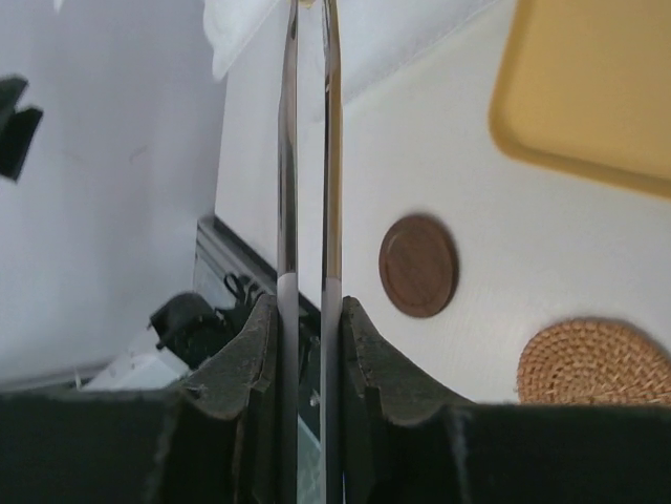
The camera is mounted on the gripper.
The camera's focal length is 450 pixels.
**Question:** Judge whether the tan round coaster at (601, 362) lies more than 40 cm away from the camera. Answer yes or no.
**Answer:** No.

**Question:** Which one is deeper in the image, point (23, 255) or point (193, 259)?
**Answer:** Point (193, 259).

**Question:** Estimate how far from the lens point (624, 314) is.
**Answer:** 26.8 cm.

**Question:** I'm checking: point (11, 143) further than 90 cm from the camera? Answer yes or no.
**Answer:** No.

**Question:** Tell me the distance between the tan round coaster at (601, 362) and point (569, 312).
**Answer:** 3.5 cm.

